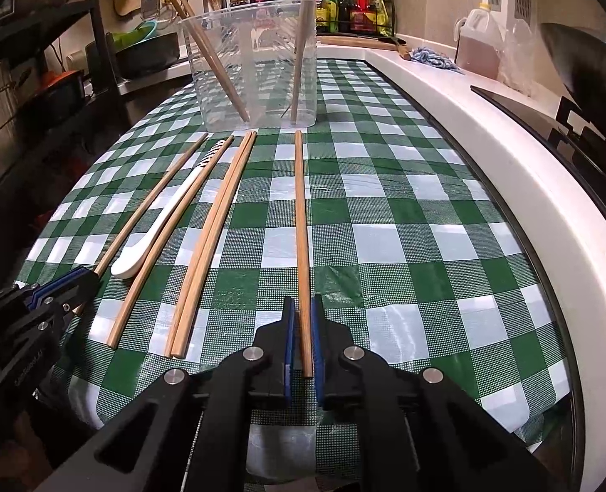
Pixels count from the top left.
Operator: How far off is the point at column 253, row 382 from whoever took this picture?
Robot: 0.070 metres
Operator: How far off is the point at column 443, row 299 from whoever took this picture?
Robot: 0.128 metres
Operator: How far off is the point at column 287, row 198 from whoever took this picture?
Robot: 0.187 metres
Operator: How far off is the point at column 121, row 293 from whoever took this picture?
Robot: 0.135 metres
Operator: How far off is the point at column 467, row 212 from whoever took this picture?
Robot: 0.173 metres
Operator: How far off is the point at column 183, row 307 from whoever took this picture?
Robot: 0.128 metres
